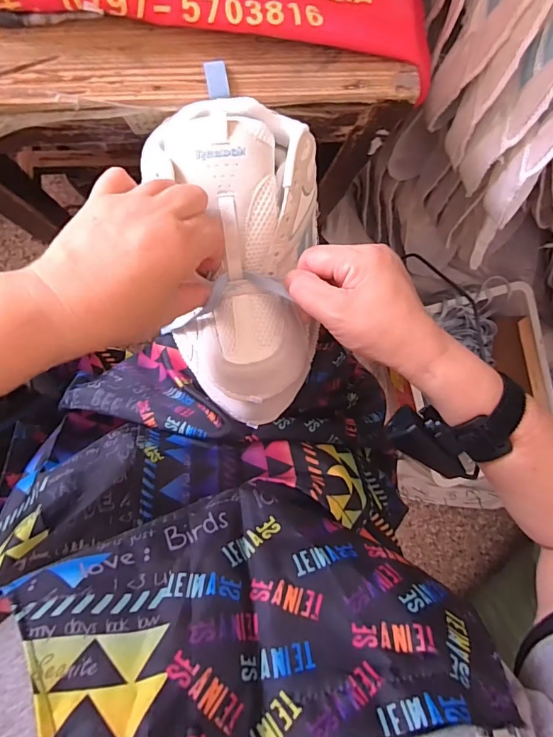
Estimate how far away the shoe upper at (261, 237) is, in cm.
34.4
